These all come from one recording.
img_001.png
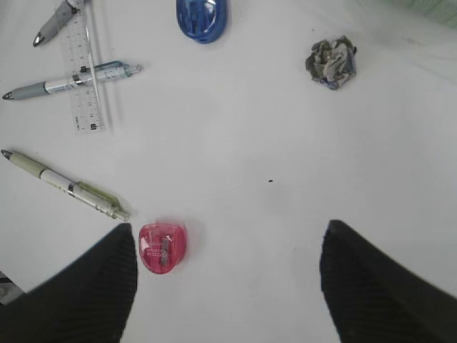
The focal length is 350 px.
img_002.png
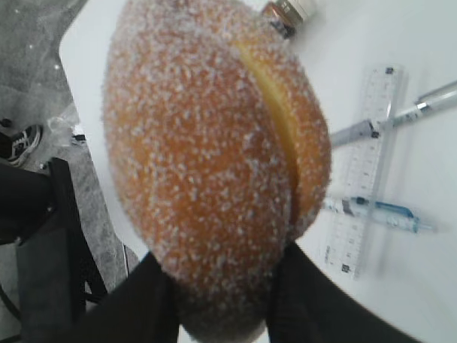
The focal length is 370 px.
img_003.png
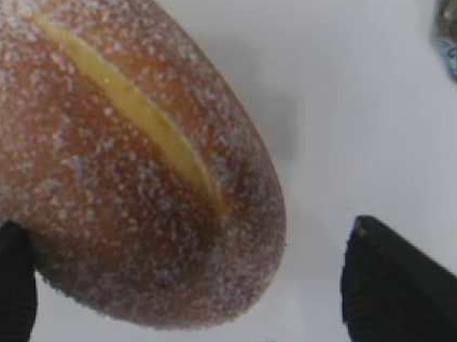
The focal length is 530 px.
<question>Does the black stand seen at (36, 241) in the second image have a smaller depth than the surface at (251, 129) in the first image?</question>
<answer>no</answer>
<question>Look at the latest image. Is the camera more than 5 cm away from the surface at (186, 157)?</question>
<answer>yes</answer>
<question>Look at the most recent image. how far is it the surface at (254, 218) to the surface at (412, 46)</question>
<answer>about 7.9 cm</answer>
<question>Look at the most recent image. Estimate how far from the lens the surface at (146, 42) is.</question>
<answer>about 10.7 cm</answer>
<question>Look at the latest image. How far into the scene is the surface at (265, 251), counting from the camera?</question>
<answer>about 13.2 cm</answer>
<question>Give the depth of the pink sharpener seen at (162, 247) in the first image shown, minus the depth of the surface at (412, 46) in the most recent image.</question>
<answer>13.1 cm</answer>
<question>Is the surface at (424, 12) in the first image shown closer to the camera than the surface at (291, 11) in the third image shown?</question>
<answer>no</answer>
